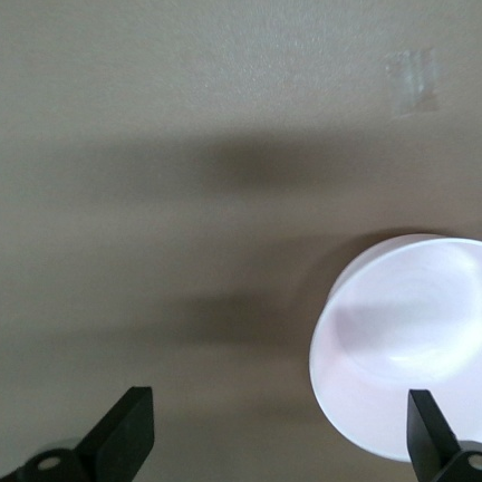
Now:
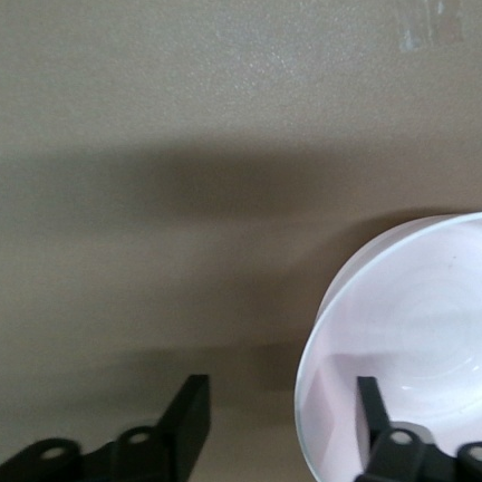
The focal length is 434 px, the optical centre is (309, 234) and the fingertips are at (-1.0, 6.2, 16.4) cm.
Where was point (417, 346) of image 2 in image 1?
[399, 325]
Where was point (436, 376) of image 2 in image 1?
[413, 349]
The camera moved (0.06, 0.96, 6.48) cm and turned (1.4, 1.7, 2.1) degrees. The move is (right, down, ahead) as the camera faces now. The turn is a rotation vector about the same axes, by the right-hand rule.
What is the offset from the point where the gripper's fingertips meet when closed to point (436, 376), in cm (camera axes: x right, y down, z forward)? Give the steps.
Same point in image 1: (413, 349)
Lens distortion: small
Corrected for the turn = (413, 349) rotated by (-1.4, -1.7, -2.1) degrees = (404, 356)
Shift in x = 404 - 436 = -32 px
Pixels from centre = 404 - 309 = 95 px
Depth = (focal length × move right - pixels from centre × move ahead) / shift = (434 × 0.06 - 95 × 6.48) / (-32) = (26.04 - 615.6) / (-32) = -589.56 / (-32) = 18.4 cm
Right of the camera = (x - centre x) × depth / focal length = (436 - 309) × 18.4 / 434 = 5.4 cm
Down from the camera = (y - centre y) × depth / focal length = (376 - 234) × 18.4 / 434 = 6.0 cm
Offset = (right, down, depth) - fingertips = (5.4, 6.0, 18.4) - (-1.0, 6.2, 16.4) = (6.4, -0.2, 2.0) cm
Between the fingers? no
